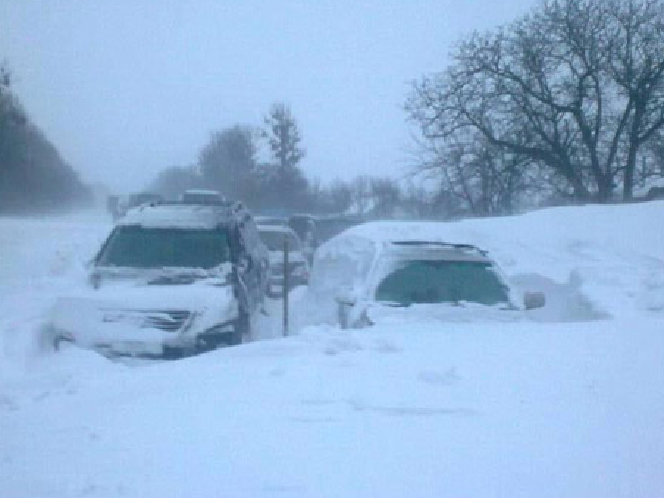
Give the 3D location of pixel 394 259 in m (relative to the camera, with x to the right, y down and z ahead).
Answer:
(0.64, 0.11, 8.29)

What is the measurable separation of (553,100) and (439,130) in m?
2.69

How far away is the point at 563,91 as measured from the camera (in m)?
17.7

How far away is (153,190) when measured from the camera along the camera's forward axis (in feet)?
75.9

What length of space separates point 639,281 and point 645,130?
17.2 feet

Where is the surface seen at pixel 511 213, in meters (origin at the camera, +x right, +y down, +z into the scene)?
(4.58, -0.89, 20.76)

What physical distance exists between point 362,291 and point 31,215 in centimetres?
1087

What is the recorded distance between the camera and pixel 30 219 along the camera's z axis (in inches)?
668

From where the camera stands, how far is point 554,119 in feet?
61.0

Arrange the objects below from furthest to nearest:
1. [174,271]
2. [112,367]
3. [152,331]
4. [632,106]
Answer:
[632,106]
[174,271]
[152,331]
[112,367]

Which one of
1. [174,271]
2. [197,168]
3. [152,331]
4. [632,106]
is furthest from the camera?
[197,168]

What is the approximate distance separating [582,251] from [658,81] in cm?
318

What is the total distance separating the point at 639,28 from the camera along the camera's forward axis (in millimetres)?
13771

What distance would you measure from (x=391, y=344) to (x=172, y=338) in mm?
2735

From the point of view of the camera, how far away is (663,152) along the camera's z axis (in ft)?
38.8

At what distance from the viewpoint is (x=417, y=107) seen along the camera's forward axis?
61.7ft

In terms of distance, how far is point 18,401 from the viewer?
496cm

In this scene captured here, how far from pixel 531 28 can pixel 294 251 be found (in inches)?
307

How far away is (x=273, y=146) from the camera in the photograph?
15612 mm

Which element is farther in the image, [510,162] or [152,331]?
[510,162]

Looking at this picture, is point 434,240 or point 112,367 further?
point 434,240

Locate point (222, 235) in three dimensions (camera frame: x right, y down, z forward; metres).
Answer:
(-1.30, -0.16, 9.58)

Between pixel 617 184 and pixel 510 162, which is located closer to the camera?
pixel 617 184
